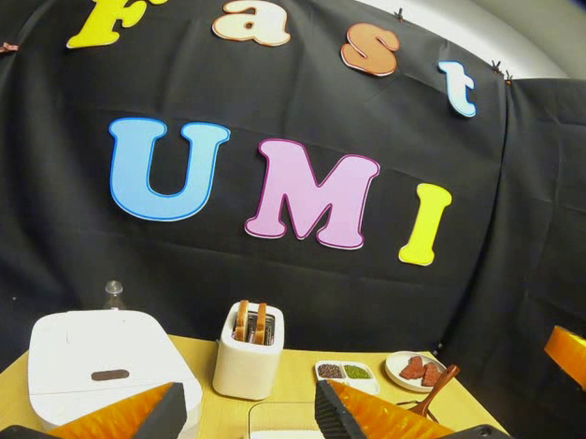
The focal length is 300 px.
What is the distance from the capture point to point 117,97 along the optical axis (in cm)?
67.3

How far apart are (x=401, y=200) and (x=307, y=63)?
52.7cm

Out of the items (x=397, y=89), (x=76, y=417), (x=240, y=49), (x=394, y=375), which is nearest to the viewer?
(x=76, y=417)

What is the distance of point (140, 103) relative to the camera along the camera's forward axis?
693mm

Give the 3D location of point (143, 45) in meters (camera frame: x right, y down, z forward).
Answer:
(-0.407, -0.613, 0.669)

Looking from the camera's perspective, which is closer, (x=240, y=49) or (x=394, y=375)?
(x=394, y=375)

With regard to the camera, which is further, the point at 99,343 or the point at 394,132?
the point at 394,132

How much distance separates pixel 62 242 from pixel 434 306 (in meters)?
1.17

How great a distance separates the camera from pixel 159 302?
731 millimetres

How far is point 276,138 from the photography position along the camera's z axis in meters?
0.78

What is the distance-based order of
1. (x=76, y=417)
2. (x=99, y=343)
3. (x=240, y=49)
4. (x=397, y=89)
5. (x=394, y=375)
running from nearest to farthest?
(x=76, y=417) < (x=99, y=343) < (x=394, y=375) < (x=240, y=49) < (x=397, y=89)

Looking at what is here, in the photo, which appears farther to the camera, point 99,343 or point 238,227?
point 238,227

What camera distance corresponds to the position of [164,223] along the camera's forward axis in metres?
0.73

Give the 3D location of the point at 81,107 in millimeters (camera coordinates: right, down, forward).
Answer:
(-578, -391, 647)

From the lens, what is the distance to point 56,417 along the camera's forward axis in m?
0.17

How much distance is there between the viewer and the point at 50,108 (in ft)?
2.00

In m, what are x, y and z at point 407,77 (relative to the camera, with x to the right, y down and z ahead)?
(0.385, -0.526, 0.825)

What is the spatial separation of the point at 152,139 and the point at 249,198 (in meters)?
0.32

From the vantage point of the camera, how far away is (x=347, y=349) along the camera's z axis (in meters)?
0.84

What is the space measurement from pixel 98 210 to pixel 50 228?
6.21 inches

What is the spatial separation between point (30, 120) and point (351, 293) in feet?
3.68

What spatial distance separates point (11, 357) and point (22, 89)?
1.00m

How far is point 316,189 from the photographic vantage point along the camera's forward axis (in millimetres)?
807
